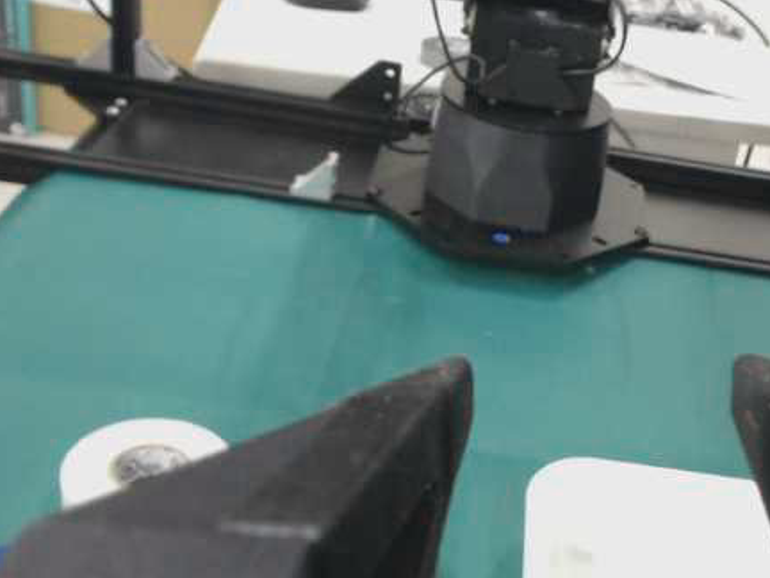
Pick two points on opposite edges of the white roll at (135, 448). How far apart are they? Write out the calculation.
Actual span ≈ 6.8 cm
Edges: (60, 477), (197, 426)
Span in pixels = √((197 - 60)² + (477 - 426)²) = 146 px
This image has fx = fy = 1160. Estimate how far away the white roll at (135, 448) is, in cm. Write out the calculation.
Distance = focal length × actual span / span in pixels = 1160 × 6.8 / 146 = 54.0 cm
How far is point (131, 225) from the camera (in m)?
0.768
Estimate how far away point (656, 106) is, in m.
1.352
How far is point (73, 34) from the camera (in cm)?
269.6
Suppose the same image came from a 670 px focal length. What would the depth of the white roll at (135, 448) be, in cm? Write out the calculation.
Distance = focal length × actual span / span in pixels = 670 × 6.8 / 146 = 31.2 cm
